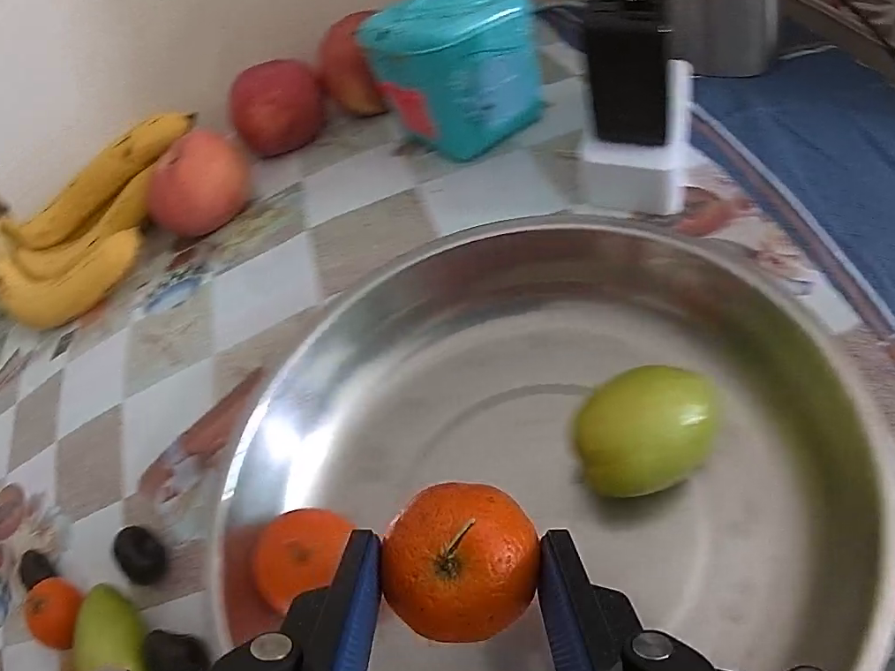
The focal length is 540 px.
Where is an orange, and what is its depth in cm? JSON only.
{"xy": [463, 550], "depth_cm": 10.8}
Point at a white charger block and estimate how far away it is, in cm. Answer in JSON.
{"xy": [620, 176], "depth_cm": 22.7}
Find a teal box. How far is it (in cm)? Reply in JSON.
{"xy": [454, 60], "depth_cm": 23.1}
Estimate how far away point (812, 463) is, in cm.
15.6
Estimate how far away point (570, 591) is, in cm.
9.3
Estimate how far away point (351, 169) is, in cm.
31.4
